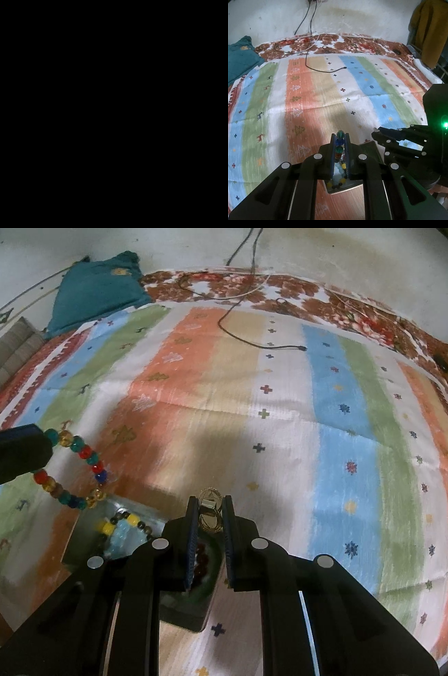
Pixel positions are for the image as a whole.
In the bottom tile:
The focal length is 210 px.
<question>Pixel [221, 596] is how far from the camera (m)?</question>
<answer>0.182 m</answer>
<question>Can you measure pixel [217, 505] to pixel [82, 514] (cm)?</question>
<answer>14.1 cm</answer>
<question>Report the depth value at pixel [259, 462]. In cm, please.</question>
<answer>27.0 cm</answer>
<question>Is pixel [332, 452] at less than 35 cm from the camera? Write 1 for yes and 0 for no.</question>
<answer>1</answer>
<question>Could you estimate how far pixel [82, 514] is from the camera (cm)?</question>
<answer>16.4 cm</answer>
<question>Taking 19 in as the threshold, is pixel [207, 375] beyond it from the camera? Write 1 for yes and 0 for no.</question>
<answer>0</answer>
